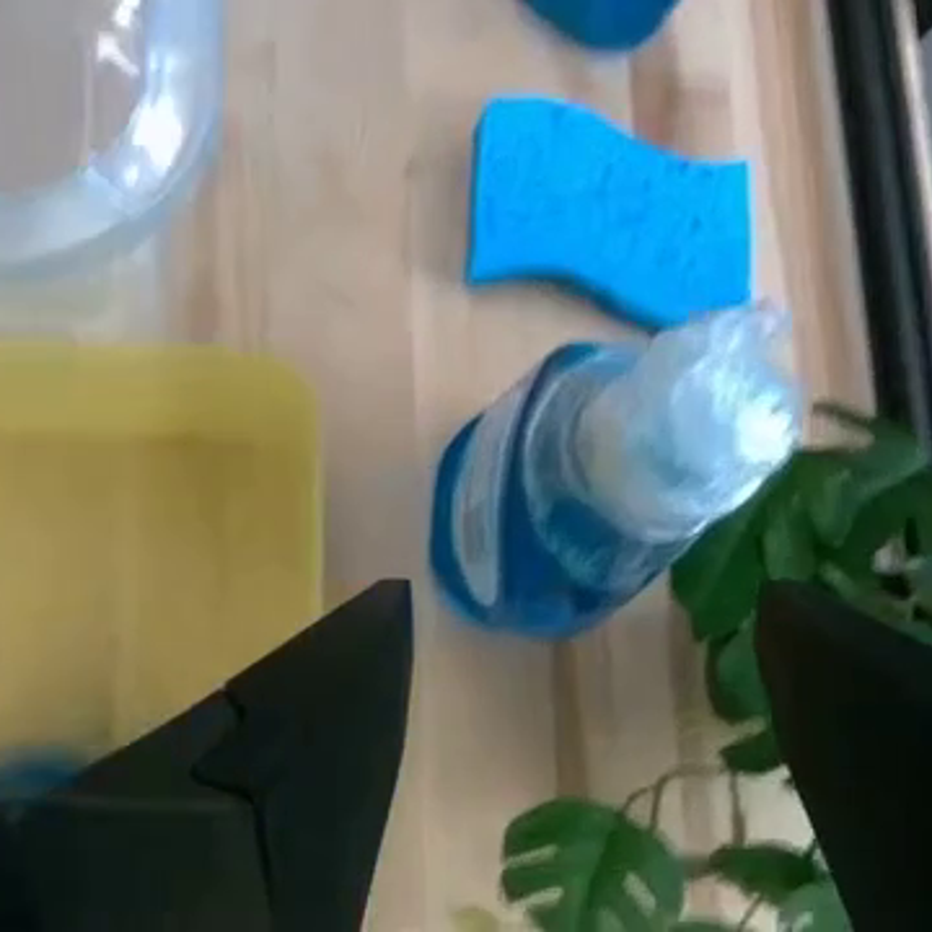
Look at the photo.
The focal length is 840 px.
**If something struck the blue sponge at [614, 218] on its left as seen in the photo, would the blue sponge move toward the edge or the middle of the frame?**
the edge

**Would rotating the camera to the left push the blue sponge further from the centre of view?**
yes

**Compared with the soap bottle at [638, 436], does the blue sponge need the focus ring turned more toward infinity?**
yes

